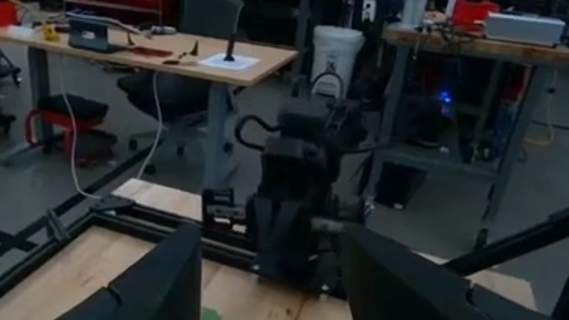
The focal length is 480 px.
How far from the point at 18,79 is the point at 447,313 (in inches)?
187.00

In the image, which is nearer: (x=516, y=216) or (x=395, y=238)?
(x=395, y=238)

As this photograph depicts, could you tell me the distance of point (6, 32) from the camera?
2636mm

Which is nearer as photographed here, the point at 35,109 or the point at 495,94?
the point at 35,109

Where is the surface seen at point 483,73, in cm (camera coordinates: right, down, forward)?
(137.6, -60.3, 354.9)

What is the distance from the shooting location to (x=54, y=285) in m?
0.690

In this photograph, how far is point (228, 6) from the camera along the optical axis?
320.8cm

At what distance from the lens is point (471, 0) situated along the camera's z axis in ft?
10.091

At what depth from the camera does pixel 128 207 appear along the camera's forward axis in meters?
0.889

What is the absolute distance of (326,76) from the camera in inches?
212.22

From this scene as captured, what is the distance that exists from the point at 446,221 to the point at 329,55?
9.144 ft

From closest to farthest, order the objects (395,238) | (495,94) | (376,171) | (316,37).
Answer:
(395,238) < (376,171) < (495,94) < (316,37)

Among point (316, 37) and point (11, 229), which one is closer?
point (11, 229)

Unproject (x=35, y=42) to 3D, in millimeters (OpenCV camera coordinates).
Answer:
(-1364, -645, 2504)

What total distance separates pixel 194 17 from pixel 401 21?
4.789ft

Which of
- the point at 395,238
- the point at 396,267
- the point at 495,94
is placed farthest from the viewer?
the point at 495,94

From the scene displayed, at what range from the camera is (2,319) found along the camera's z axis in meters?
0.612

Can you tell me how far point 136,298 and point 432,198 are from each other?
336.4cm

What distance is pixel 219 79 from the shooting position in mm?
2317

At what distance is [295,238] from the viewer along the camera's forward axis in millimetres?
529

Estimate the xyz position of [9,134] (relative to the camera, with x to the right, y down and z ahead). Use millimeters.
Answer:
(-2086, -194, 3448)

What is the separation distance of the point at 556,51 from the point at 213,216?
2.442 meters

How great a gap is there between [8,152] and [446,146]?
2883 millimetres
